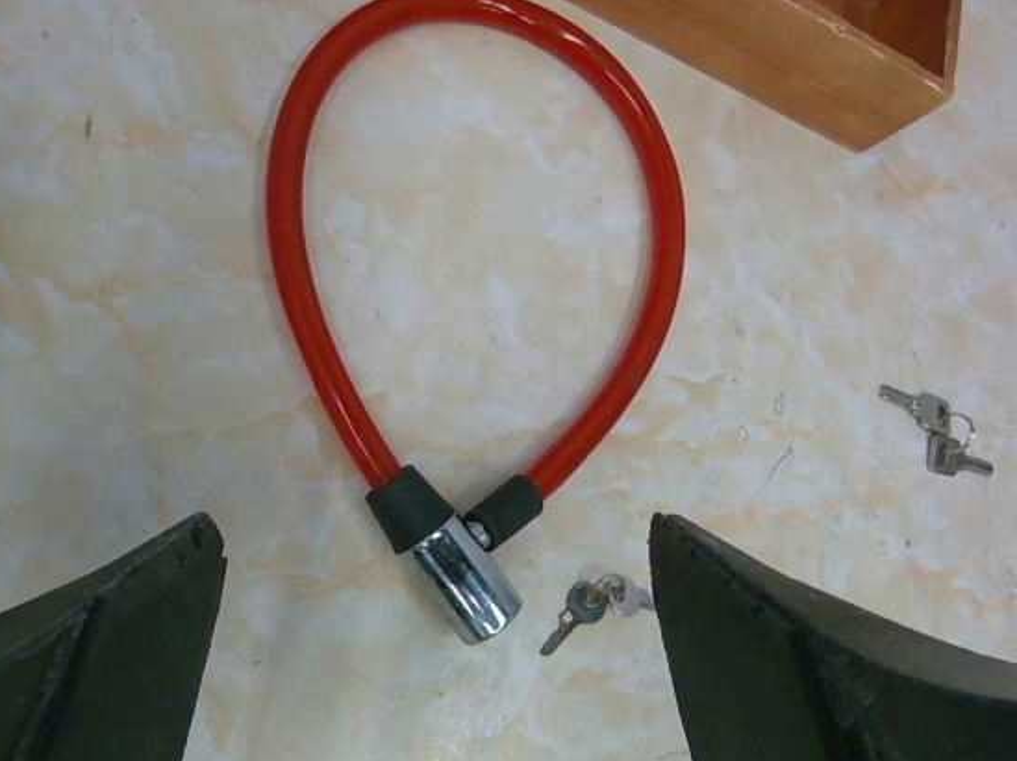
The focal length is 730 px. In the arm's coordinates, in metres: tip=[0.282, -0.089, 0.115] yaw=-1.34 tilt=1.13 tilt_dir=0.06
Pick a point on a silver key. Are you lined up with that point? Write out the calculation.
Silver key: pixel (929, 408)
Going straight down, the gripper lands at: (344, 564)
Gap right in the image: about 0.277 m
Gap up in the image: about 0.076 m
Image right, in the arm's axes = (cos(yaw), sin(yaw)) = (cos(-1.34), sin(-1.34)) = (0.229, -0.973)
Image up, in the arm's axes = (-sin(yaw), cos(yaw)) = (0.973, 0.229)
Move = gap right * image right + gap up * image up = 0.277 * (0.229, -0.973) + 0.076 * (0.973, 0.229) = (0.137, -0.252) m
Target = tip + move = (0.282, -0.089) + (0.137, -0.252) = (0.419, -0.341) m
Distance to move = sqrt(0.137^2 + (-0.252)^2) = 0.287 m
Lined up (within 0.02 m)? 0.287 >= 0.02, so no
